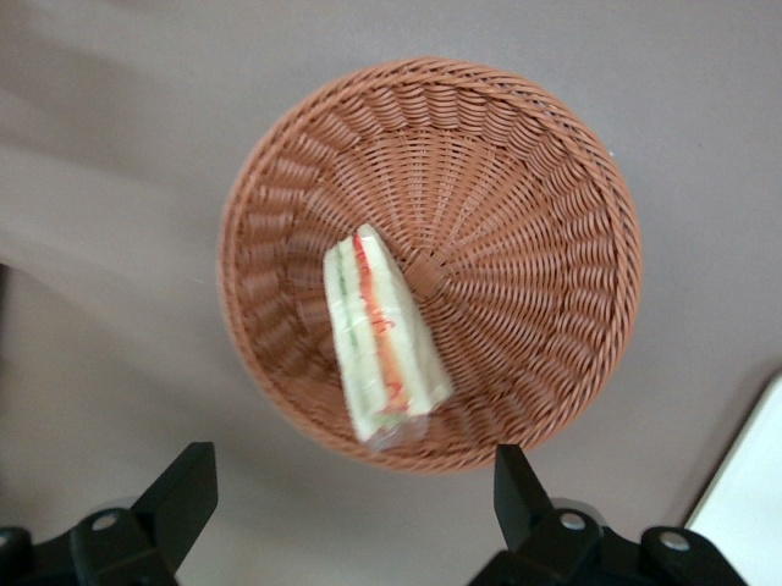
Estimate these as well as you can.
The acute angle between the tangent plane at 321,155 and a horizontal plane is 59°.
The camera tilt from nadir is 15°.
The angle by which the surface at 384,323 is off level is 41°.
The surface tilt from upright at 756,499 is 90°.
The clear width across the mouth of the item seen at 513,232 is 10.8 inches.
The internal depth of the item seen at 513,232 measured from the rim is 1.8 inches.
